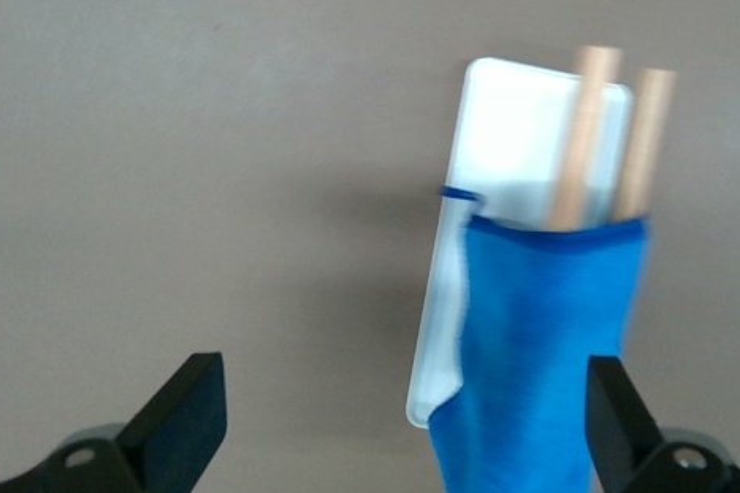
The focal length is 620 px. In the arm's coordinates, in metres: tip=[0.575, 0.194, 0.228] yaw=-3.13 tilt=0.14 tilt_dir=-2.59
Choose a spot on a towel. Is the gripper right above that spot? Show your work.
Towel: at (542, 376)
Where the gripper would land: (386, 251)
Offset right in the image: about 0.068 m
Offset up in the image: about -0.040 m
Image right, in the arm's axes = (cos(yaw), sin(yaw)) = (cos(-3.13), sin(-3.13)) = (-1.000, -0.012)
Image up, in the arm's axes = (-sin(yaw), cos(yaw)) = (0.012, -1.000)
Move = offset right * image right + offset up * image up = 0.068 * (-1.000, -0.012) + (-0.040) * (0.012, -1.000) = (-0.068, 0.039) m
Target = tip + move = (0.575, 0.194) + (-0.068, 0.039) = (0.507, 0.233) m
Distance to move = sqrt((-0.068)^2 + 0.039^2) = 0.078 m
Lined up (within 0.02 m)? 0.078 >= 0.02, so no
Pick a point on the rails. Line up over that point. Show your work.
Rails: at (585, 138)
Where the gripper would land: (386, 251)
Offset right in the image: about 0.086 m
Offset up in the image: about 0.069 m
Image right, in the arm's axes = (cos(yaw), sin(yaw)) = (cos(-3.13), sin(-3.13)) = (-1.000, -0.012)
Image up, in the arm's axes = (-sin(yaw), cos(yaw)) = (0.012, -1.000)
Move = offset right * image right + offset up * image up = 0.086 * (-1.000, -0.012) + 0.069 * (0.012, -1.000) = (-0.085, -0.070) m
Target = tip + move = (0.575, 0.194) + (-0.085, -0.070) = (0.490, 0.124) m
Distance to move = sqrt((-0.085)^2 + (-0.070)^2) = 0.110 m
Lined up before moving (within 0.02 m)? 0.110 >= 0.02, so no
